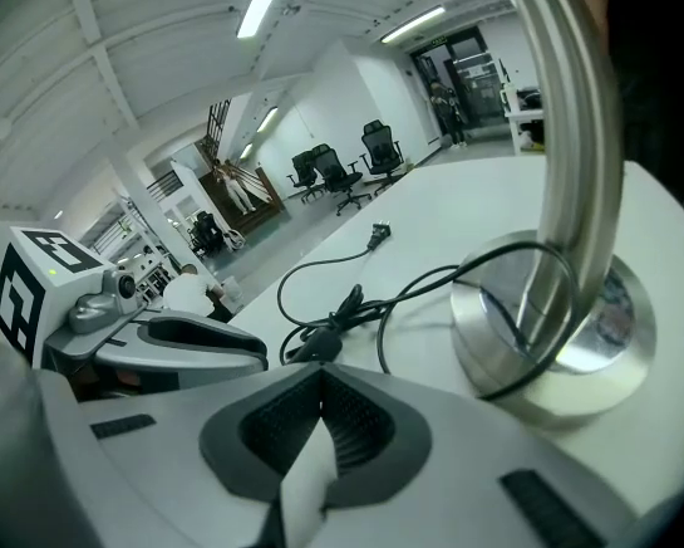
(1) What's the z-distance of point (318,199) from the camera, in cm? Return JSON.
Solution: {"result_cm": 429.4}
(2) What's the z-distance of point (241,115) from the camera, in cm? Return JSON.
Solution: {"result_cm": 285.9}
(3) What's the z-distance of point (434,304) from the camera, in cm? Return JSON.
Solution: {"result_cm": 15.4}
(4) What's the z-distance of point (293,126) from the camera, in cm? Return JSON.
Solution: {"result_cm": 364.5}
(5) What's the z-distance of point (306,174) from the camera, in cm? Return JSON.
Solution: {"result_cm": 388.3}
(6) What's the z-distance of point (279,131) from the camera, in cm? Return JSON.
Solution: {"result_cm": 388.1}
